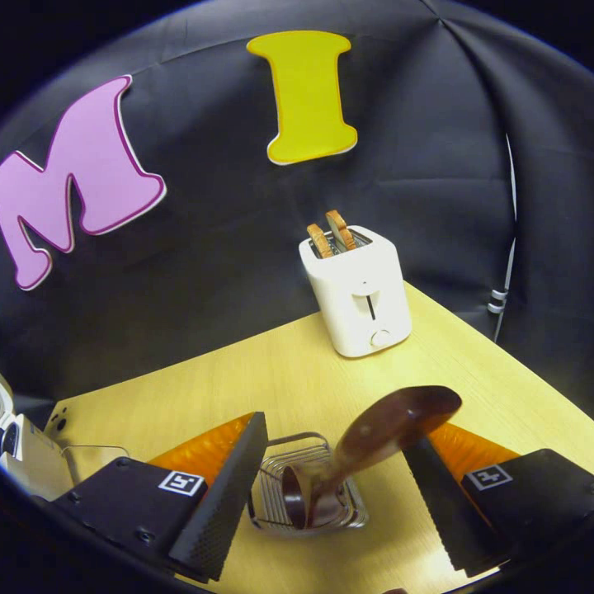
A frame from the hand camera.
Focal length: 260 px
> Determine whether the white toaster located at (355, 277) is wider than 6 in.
No.
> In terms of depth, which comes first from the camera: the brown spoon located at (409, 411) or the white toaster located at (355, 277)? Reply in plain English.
It's the brown spoon.
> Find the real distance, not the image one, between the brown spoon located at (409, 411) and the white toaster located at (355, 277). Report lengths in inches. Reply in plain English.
It's about 9.6 in.
